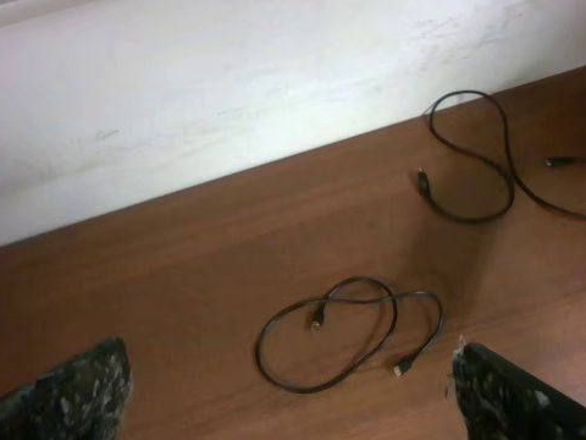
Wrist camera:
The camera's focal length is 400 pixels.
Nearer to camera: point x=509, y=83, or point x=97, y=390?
Point x=97, y=390
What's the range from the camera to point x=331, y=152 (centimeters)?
About 76.5 cm
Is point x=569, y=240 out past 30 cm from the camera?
Yes
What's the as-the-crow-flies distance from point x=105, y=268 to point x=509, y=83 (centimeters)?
About 84.4 cm
